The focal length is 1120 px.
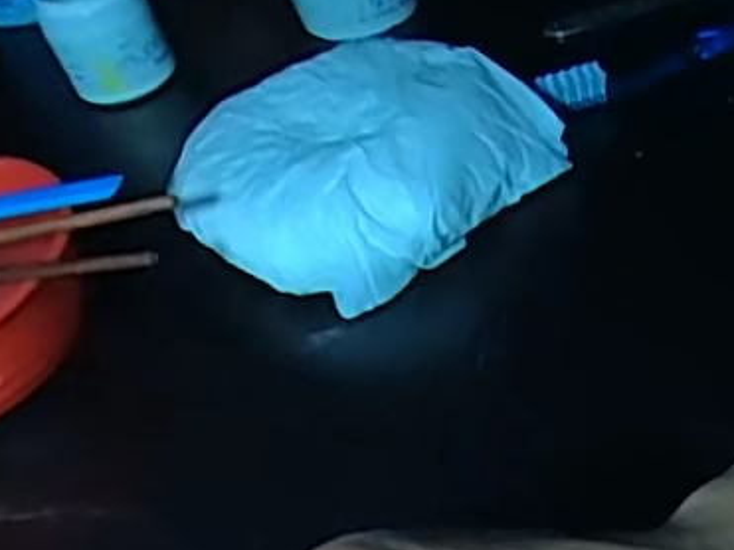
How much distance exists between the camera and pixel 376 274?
1.306 feet

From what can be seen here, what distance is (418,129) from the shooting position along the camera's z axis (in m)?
0.404

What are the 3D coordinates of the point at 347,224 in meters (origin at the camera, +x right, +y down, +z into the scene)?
(-0.004, -0.017, 0.393)

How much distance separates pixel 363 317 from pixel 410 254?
28 mm

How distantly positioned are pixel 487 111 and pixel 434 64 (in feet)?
0.108

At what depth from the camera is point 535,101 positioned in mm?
432

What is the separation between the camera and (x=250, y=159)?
431mm

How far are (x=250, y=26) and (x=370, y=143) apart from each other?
0.235 metres

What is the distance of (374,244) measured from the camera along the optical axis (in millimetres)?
393

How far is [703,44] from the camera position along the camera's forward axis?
1.481 ft

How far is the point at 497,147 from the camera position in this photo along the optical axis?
16.24 inches

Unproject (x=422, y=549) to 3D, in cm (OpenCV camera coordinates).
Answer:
(1.0, 4.7, 19.4)

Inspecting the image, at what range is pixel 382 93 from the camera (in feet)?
1.422

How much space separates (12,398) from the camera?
1.314 feet

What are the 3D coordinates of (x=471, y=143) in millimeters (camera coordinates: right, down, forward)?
(38, -47, 409)
